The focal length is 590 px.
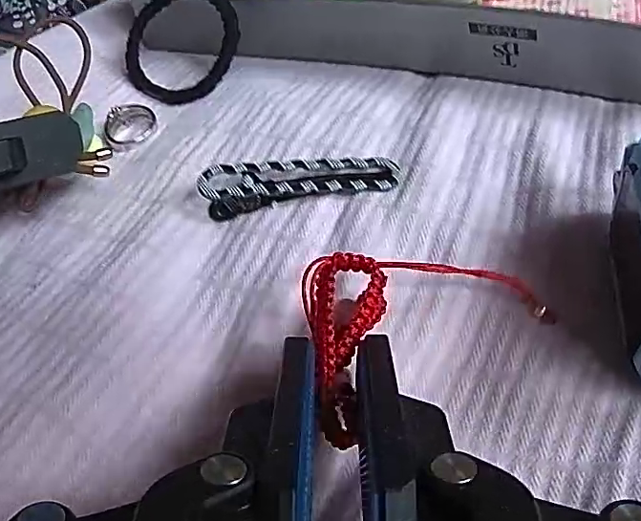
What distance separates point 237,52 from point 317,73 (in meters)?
0.043

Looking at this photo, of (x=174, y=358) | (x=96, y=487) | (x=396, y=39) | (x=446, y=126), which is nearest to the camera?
(x=96, y=487)

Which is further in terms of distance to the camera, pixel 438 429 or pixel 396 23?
pixel 396 23

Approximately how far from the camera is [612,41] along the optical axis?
0.163 meters

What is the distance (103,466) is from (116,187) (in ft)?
0.327

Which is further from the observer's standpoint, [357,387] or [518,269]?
[518,269]

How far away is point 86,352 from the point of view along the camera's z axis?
0.137 meters

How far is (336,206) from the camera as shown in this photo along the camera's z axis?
16.5 centimetres

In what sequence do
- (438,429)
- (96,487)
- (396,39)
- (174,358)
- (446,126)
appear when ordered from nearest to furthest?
(438,429)
(96,487)
(174,358)
(446,126)
(396,39)

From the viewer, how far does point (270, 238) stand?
0.161m

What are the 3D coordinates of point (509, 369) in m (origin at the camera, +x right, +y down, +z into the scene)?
(0.042, 0.025, 0.125)

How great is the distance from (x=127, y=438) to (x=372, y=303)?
62mm

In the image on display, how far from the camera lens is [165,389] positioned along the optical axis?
0.430ft

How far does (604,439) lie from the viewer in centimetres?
11.0

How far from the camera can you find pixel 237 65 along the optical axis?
0.233 m

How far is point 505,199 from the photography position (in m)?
0.155

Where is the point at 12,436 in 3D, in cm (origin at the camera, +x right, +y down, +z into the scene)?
(-7.0, 4.2, 11.8)

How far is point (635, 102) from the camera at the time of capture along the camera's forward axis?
6.89 inches

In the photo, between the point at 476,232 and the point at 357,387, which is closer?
the point at 357,387

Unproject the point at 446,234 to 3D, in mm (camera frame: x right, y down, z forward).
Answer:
(33, -6, 151)

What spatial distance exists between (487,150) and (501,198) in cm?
2.2

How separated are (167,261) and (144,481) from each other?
0.214 ft

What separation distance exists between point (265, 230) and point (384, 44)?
0.301 feet
